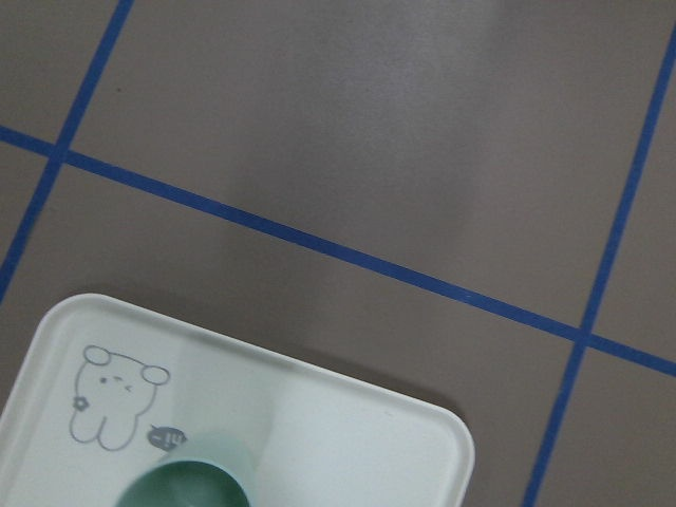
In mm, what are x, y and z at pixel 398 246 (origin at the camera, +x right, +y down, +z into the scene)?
(45, -4, 364)

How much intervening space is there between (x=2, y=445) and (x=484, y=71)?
43.9 cm

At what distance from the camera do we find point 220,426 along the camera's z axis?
1.123 feet

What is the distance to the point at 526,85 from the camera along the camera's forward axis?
1.247 feet

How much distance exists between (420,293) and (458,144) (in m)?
0.118

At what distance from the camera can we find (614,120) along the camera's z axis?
38.4 cm

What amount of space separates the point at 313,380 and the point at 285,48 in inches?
9.72

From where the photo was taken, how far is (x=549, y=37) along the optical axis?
1.260 ft

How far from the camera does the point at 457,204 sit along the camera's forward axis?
14.55 inches

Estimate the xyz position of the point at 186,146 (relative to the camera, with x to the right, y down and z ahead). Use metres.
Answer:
(-0.110, -0.077, 0.355)

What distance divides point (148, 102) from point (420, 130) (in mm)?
202

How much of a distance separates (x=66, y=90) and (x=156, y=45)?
0.072 metres

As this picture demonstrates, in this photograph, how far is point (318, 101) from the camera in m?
0.365

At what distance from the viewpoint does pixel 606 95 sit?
38.5 cm

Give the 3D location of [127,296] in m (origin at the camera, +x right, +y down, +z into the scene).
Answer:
(-0.149, 0.032, 0.344)

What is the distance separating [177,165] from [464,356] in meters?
0.253

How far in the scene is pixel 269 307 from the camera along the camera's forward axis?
35.3 cm

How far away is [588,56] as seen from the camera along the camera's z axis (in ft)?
1.266

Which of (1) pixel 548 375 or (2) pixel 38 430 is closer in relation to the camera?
(2) pixel 38 430
